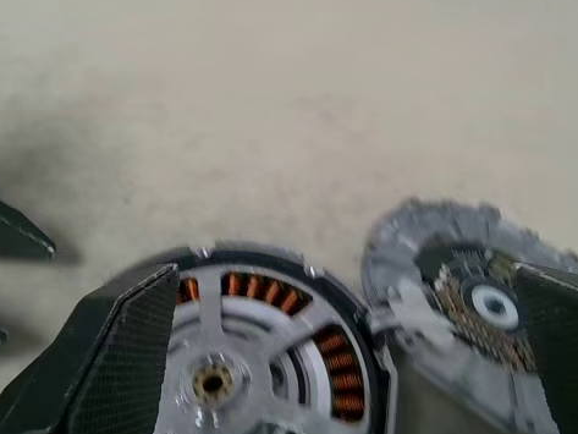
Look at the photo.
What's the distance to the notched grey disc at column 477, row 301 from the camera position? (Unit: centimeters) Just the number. 14.1
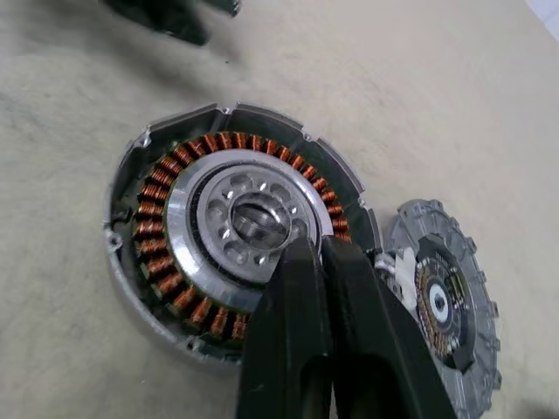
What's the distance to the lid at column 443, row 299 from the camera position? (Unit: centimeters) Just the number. 15.8
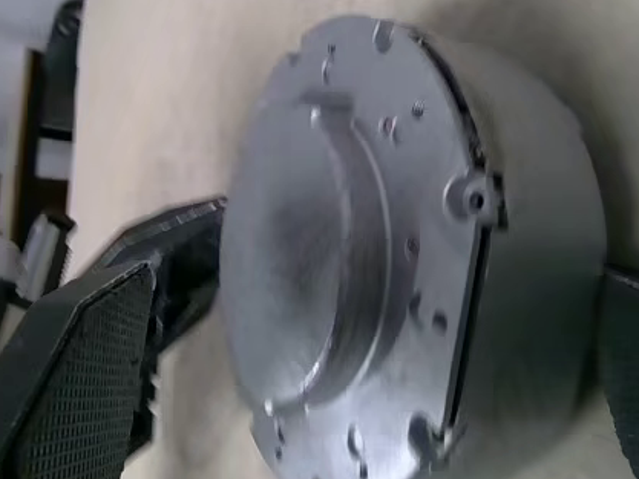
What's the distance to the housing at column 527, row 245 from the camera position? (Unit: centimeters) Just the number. 8.3
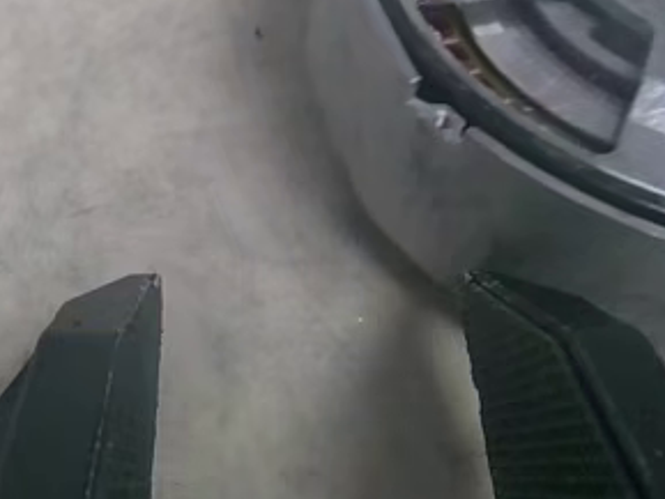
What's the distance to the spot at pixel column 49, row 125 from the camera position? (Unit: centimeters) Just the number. 10.6
